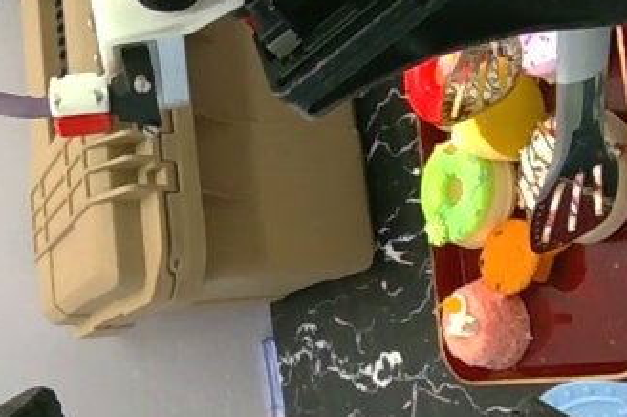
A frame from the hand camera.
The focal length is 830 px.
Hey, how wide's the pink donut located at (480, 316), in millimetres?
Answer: 55 mm
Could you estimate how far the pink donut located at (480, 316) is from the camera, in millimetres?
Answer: 485 mm
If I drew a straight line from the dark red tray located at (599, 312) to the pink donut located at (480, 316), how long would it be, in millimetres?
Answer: 69 mm
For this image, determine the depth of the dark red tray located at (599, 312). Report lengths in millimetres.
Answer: 441 mm
